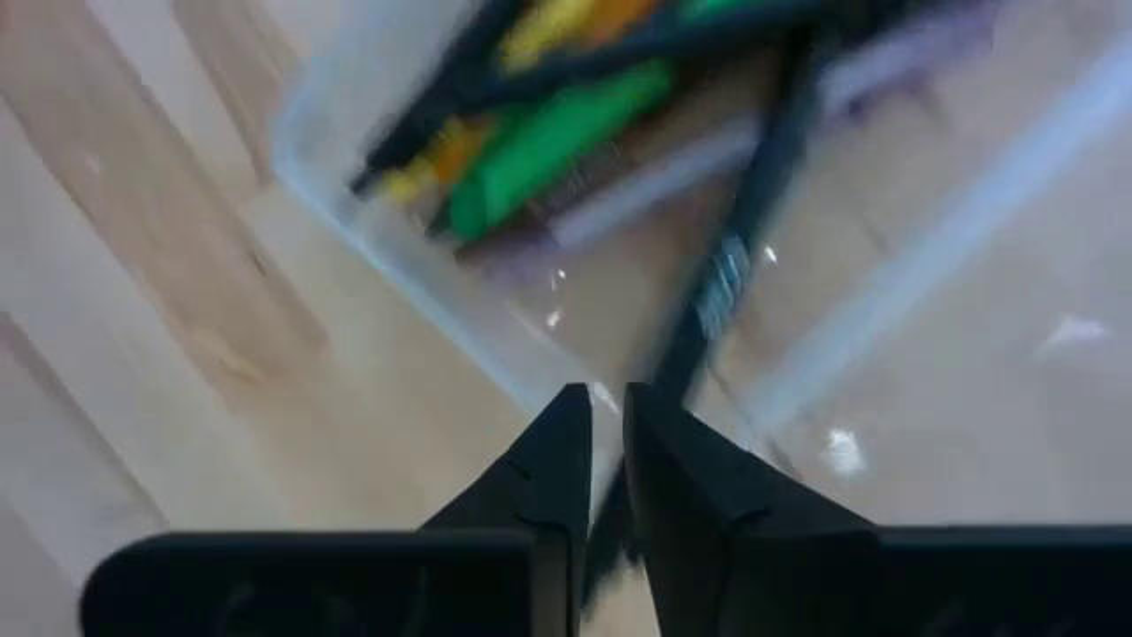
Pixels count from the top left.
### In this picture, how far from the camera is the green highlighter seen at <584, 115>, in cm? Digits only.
14.5

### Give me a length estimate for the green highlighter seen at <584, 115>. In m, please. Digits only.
0.066

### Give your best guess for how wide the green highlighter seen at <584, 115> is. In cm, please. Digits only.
1.6

